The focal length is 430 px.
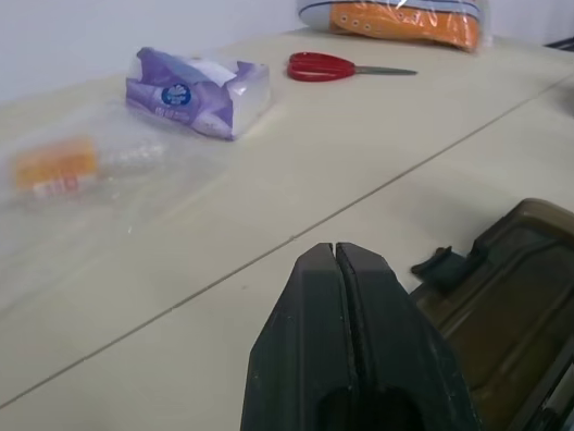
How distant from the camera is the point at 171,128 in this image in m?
0.395

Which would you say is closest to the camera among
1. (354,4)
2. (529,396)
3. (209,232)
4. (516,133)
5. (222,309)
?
(529,396)

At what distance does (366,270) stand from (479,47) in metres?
0.685

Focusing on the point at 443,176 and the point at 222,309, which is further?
the point at 443,176

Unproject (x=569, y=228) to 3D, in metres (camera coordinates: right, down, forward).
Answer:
(0.185, 0.008, 0.274)

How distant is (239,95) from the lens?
0.388m

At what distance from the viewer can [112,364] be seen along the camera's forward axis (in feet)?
0.682

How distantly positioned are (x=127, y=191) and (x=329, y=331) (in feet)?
0.944

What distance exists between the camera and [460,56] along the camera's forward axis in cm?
62.1

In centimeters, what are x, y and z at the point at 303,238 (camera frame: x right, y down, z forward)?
(1.1, 1.6, 28.5)

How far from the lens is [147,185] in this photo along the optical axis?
328mm

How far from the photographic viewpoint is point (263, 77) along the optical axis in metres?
0.423

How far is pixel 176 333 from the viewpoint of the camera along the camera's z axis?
22.3cm

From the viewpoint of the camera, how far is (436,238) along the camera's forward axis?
0.279 metres

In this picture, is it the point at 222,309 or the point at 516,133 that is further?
the point at 516,133

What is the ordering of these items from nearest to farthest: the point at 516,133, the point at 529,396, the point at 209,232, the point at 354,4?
the point at 529,396 < the point at 209,232 < the point at 516,133 < the point at 354,4

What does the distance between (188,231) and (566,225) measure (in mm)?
251

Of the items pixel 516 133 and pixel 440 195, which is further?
pixel 516 133

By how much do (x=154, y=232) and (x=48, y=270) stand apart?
67 millimetres

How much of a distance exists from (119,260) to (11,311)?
6.3 cm

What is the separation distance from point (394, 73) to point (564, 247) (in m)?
0.358

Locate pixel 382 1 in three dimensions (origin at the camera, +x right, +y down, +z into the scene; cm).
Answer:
(14.2, -31.9, 63.9)

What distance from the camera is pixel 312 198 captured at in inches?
12.69
